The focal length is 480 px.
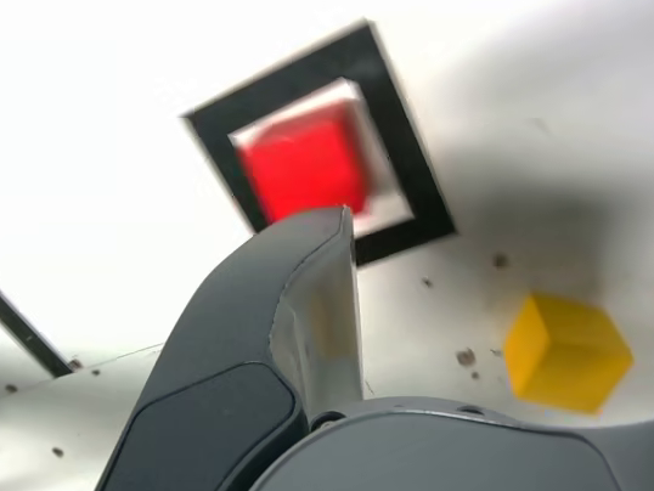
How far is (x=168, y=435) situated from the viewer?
0.07 meters

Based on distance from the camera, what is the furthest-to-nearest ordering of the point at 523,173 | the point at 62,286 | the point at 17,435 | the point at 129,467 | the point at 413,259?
the point at 17,435 > the point at 62,286 > the point at 413,259 > the point at 523,173 > the point at 129,467

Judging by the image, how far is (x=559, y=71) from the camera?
0.19m

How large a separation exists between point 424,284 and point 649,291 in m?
0.11

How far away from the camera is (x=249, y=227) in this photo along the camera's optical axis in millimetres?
248

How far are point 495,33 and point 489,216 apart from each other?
0.08 metres

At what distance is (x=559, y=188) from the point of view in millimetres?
213

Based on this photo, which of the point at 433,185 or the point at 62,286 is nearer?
the point at 433,185

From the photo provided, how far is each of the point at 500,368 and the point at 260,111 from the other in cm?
19.1

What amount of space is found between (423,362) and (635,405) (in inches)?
4.91

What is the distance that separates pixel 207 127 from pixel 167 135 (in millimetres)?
21

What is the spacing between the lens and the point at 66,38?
21.6 centimetres

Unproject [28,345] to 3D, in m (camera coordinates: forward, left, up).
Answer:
(0.316, 0.196, -0.066)

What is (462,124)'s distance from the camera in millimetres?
206

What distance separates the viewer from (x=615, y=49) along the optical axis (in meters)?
0.18

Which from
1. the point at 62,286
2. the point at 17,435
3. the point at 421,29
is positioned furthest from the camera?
the point at 17,435

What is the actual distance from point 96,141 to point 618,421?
0.33 metres

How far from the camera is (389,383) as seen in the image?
0.931 feet

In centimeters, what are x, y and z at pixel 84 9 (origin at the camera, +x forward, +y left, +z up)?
(20.9, 10.4, 10.2)

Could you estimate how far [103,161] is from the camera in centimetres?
24.2

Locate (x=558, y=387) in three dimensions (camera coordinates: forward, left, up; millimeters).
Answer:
(213, -107, -66)

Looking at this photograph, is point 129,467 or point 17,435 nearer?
point 129,467
